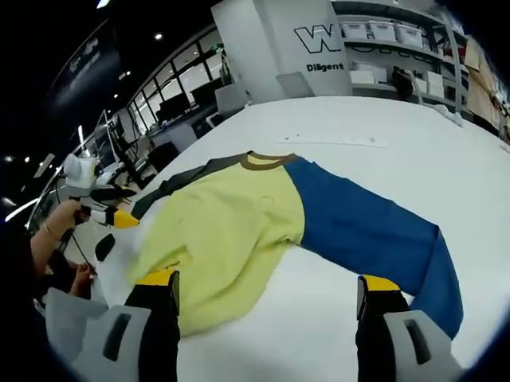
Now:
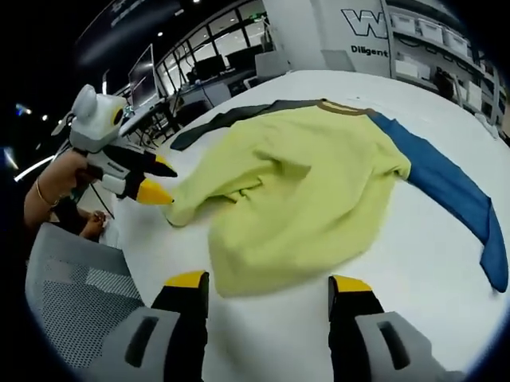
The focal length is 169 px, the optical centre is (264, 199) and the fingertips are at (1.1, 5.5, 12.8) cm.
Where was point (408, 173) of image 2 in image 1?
[300, 238]
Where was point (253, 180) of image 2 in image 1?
[173, 259]
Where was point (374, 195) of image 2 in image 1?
[258, 268]
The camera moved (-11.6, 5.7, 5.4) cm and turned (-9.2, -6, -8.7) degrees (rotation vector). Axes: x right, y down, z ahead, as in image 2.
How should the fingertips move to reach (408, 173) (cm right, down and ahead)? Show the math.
In image 1: (300, 238)
Lens distortion: too large to triangulate
Depth by eye ≈ 14.6 cm
Right of the camera ≈ 17.3 cm
Down from the camera ≈ -3.1 cm
Offset = (right, down, depth) − fingertips = (17.3, -3.1, 14.6) − (1.1, 5.5, 12.8) = (16.2, -8.6, 1.8) cm
If I closed now, would that point be between the fingertips? no
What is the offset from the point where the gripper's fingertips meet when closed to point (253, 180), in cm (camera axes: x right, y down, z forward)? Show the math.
In image 1: (173, 259)
Lens distortion: too large to triangulate
Depth by eye ≈ 20.0 cm
Right of the camera = (x − centre x) × depth ÷ focal length = (253 − 264) × 20.0 ÷ 169 = -1.3 cm
Down from the camera = (y − centre y) × depth ÷ focal length = (180 − 199) × 20.0 ÷ 169 = -2.2 cm
Offset = (right, down, depth) − fingertips = (-1.3, -2.2, 20.0) − (1.1, 5.5, 12.8) = (-2.4, -7.7, 7.2) cm
If I closed now, would that point be between the fingertips? no
